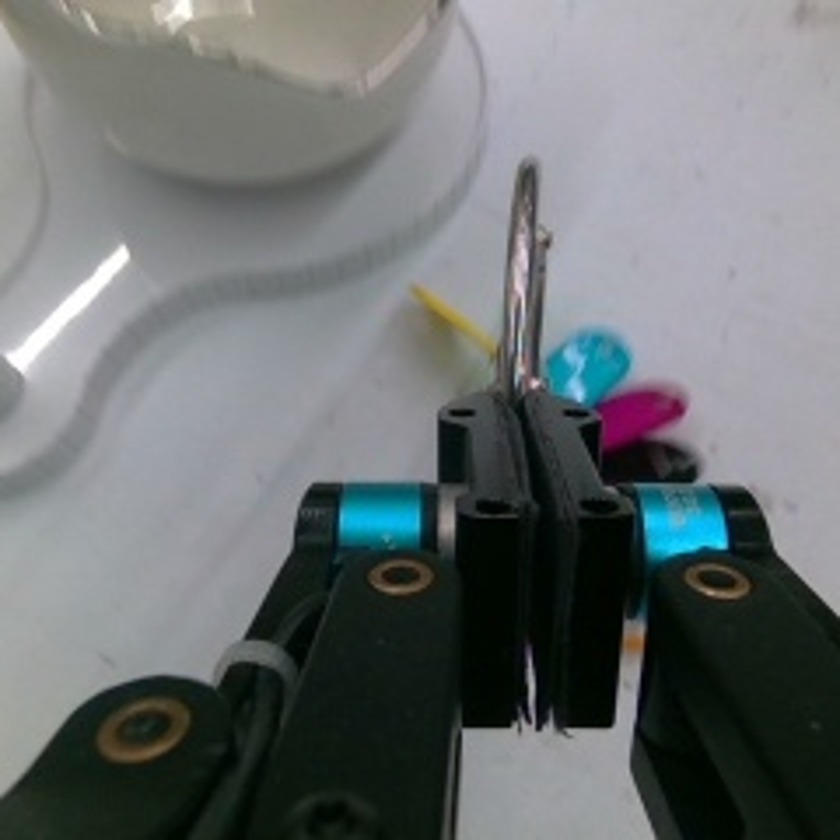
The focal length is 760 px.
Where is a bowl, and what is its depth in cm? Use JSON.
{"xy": [239, 92], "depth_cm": 19.4}
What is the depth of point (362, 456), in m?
0.239
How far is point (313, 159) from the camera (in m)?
0.231
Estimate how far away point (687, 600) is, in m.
0.069
